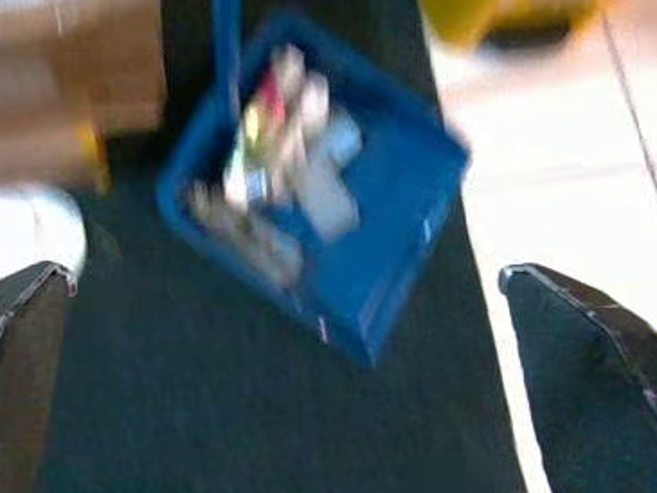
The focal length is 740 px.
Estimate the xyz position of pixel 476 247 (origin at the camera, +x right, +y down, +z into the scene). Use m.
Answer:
(0.162, 0.000, 0.835)

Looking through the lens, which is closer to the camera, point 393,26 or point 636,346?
point 636,346

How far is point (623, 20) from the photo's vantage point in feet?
3.066

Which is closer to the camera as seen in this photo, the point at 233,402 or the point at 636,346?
the point at 636,346

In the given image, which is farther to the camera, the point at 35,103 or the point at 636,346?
the point at 35,103

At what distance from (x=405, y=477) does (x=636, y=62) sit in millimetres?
571

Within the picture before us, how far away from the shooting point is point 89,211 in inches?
30.20

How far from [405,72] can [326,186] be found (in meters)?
0.193

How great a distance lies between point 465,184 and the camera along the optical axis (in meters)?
0.851

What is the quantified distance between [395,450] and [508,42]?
18.81 inches

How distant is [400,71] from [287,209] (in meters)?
0.230

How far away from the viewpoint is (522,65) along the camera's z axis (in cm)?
89.8

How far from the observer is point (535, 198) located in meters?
0.860

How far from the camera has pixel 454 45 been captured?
0.881 metres

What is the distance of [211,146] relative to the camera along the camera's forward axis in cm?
71.5

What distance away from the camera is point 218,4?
0.512 meters

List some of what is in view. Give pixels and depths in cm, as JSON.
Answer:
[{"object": "dustpan", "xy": [398, 197], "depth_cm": 82.3}]

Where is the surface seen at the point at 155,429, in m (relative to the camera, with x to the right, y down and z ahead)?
(-0.173, 0.182, 0.723)
